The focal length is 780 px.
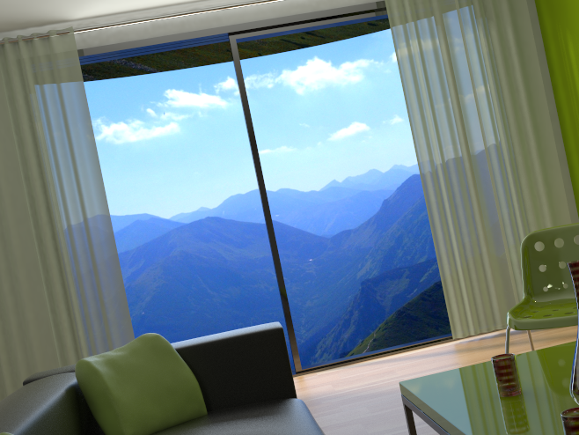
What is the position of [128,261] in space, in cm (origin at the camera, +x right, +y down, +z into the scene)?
(-228, 62, 1125)

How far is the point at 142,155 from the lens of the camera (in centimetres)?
1143

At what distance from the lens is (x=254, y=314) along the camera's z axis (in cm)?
1158

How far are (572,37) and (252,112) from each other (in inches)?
274

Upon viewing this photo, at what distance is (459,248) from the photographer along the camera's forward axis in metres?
5.39

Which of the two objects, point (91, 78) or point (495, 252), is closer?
point (495, 252)

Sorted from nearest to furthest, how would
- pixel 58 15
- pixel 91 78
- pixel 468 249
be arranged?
pixel 58 15 < pixel 468 249 < pixel 91 78

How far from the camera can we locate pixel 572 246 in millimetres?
3602

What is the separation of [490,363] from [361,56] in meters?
9.22

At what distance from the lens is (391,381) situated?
4.59 meters

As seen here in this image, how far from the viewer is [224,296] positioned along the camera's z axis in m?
11.5

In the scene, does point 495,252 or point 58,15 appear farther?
point 495,252

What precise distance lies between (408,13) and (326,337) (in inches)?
275

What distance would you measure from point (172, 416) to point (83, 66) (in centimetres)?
928

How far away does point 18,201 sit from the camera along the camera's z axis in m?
5.19

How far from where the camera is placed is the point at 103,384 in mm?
2712

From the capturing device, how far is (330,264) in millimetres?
11674

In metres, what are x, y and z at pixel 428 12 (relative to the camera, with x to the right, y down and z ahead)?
(0.98, -1.44, 5.47)

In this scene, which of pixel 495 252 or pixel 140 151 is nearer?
pixel 495 252

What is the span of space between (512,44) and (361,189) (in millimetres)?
6231

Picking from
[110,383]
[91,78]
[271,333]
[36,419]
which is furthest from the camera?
[91,78]

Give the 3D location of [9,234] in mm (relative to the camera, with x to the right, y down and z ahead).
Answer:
(-1809, 112, 5160)

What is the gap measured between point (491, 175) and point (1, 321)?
3.44 metres
